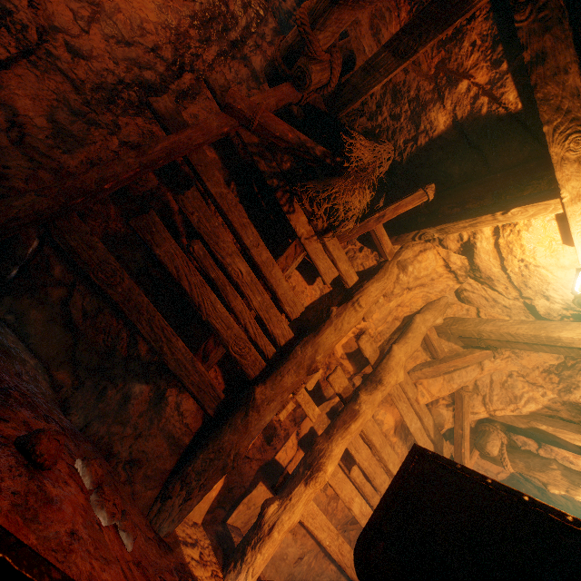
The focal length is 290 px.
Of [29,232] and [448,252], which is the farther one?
[448,252]

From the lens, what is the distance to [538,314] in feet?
12.8

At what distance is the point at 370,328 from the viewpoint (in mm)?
4352

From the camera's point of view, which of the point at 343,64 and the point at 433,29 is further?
the point at 343,64

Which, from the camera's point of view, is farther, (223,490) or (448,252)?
(448,252)

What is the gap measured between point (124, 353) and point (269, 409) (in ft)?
5.18

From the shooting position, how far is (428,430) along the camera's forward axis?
4898mm

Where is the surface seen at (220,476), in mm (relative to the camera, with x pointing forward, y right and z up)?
(2697, -653, -1724)

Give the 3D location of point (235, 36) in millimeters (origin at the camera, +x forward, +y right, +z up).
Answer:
(3688, -697, 3221)

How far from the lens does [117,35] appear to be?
293 centimetres

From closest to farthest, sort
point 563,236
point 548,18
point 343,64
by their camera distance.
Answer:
point 548,18, point 563,236, point 343,64

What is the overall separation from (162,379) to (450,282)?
415 cm

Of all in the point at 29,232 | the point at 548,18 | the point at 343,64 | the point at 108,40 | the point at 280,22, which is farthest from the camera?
the point at 280,22

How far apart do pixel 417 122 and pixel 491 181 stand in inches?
44.7

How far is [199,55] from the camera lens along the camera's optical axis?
11.3ft

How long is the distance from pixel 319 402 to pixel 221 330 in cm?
212

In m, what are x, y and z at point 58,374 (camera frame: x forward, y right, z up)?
(2.71, -2.16, -0.78)

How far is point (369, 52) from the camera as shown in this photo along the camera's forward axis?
3.40m

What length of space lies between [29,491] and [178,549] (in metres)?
1.88

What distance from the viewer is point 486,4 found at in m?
2.55

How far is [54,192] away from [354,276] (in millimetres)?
3291

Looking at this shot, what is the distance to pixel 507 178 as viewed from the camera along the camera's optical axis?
9.74 feet

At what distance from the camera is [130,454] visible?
2.42 m
